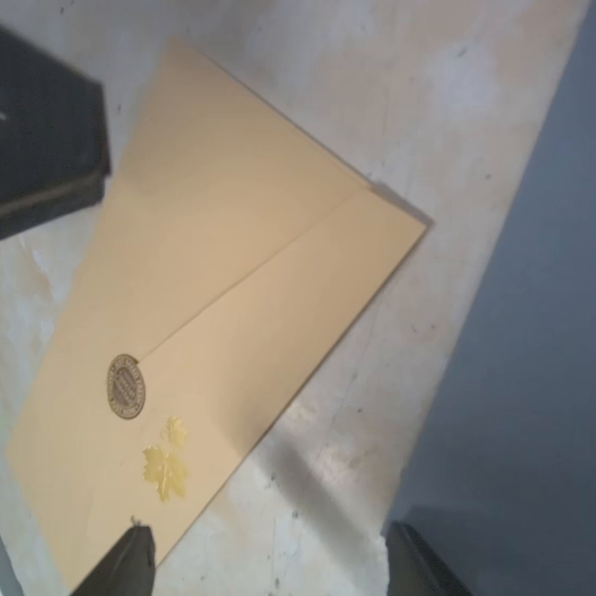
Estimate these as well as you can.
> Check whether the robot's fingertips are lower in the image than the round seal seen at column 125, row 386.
Yes.
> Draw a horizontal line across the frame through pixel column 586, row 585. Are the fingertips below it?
No.
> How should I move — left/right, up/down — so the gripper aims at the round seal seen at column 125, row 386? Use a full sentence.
To face the round seal seen at column 125, row 386 head-on, the hand should translate 61 millimeters left and 0 millimeters up.
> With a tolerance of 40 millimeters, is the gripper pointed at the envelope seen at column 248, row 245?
no
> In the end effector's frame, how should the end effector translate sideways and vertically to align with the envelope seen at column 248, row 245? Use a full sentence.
To center the envelope seen at column 248, row 245 on the tool axis, the gripper moves 8 millimeters left and 58 millimeters up.
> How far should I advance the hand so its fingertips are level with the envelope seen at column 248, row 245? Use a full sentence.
To be level with the envelope seen at column 248, row 245, the gripper must still advance 50 millimeters.
